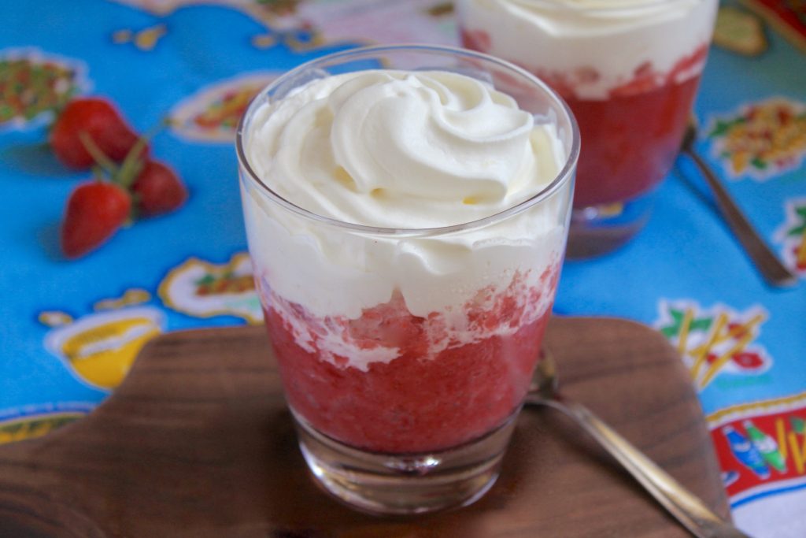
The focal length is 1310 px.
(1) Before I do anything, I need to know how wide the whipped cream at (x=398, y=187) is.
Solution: Approximately 75 mm.
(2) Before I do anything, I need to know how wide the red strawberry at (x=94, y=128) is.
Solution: Approximately 27 mm.
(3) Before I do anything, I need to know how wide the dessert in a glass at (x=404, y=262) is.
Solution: Approximately 72 mm.
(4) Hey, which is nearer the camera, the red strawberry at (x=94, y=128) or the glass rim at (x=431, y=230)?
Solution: The nearer one is the glass rim.
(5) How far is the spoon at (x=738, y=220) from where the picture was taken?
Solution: 482 mm from the camera.
